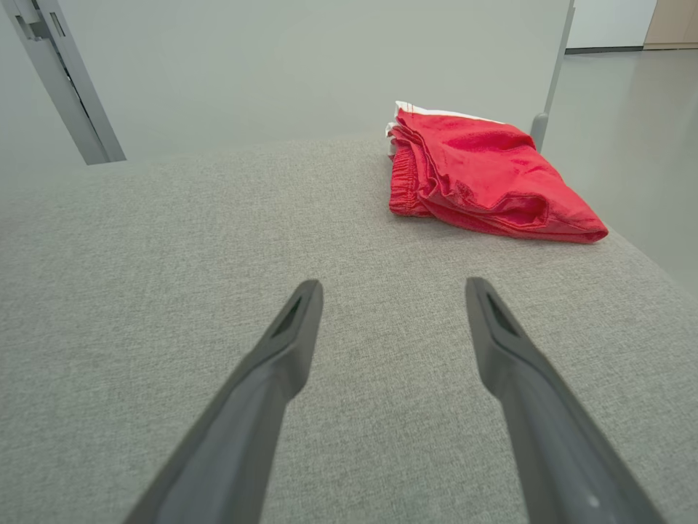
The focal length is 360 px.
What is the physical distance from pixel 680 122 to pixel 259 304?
94.35 inches

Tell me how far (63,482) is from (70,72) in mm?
725

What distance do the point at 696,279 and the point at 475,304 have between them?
3.990 ft

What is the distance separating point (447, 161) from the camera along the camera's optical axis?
10.59 inches

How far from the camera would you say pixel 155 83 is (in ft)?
2.18

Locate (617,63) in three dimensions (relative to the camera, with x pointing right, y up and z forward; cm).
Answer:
(202.9, 150.5, 246.8)

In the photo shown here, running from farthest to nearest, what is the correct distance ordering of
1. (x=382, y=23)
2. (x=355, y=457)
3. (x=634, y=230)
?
(x=634, y=230) → (x=382, y=23) → (x=355, y=457)

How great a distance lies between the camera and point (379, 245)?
10.27 inches

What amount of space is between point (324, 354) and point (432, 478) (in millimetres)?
79

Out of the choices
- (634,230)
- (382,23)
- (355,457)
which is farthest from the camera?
(634,230)

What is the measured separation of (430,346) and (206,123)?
0.70 meters

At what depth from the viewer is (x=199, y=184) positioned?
34.6 centimetres

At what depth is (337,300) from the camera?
0.22 meters

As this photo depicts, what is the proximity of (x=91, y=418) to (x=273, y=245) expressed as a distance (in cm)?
14.2

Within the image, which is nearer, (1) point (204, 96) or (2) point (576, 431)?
(2) point (576, 431)

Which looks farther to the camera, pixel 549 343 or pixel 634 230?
pixel 634 230

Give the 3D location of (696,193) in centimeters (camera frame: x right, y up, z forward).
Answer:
(130.5, 26.0, 120.0)

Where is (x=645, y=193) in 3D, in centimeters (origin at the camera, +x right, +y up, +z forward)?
(110.4, 25.4, 122.1)

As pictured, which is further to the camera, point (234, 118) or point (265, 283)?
point (234, 118)

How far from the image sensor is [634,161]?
1.40 metres

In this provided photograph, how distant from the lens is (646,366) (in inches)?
7.22

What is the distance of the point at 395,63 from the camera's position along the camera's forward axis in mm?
726

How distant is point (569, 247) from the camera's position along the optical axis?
0.26 m
